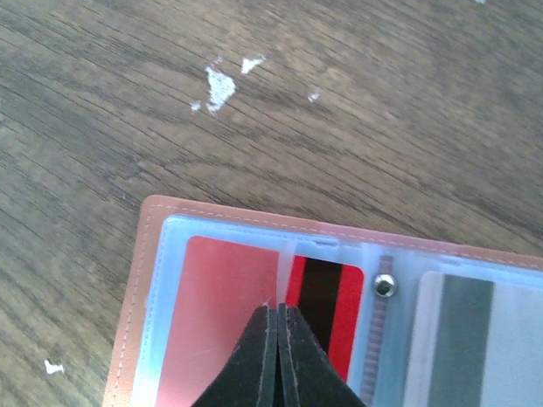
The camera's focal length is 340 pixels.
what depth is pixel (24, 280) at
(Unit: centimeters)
12.3 cm
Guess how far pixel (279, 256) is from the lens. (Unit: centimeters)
10.5 cm
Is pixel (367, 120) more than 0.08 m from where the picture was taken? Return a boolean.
true
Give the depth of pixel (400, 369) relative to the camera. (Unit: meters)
0.095 m
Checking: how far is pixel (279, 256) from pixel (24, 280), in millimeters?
95 mm
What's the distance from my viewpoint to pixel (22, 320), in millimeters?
122 mm
